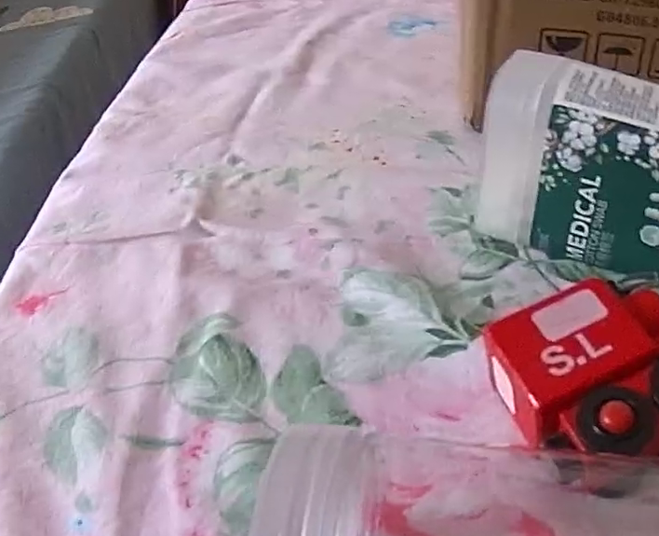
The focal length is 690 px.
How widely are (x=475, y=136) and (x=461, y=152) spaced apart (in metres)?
0.017

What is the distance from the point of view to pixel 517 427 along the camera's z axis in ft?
0.578

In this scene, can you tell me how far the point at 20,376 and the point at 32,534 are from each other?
62 millimetres

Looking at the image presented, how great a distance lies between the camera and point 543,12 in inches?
10.11

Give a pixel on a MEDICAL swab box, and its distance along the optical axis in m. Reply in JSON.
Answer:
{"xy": [612, 181], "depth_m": 0.197}

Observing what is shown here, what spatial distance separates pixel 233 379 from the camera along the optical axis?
20.1cm

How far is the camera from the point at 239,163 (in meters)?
0.291

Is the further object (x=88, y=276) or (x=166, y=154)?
(x=166, y=154)

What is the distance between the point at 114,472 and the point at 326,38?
0.954 feet

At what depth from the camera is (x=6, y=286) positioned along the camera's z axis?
0.250 metres

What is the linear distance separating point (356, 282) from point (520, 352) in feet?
0.249

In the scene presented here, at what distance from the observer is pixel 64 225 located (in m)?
0.275

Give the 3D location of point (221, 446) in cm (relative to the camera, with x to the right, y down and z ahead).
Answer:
(-3.0, 4.7, 18.2)

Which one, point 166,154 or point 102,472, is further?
point 166,154

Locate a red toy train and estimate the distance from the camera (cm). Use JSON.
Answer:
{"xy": [605, 367], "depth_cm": 15.2}

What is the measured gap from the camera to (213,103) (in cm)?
34.0

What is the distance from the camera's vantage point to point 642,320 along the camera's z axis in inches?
6.42

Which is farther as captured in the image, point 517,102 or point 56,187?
point 56,187

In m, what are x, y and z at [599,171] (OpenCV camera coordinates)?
(0.080, -0.031, 0.198)
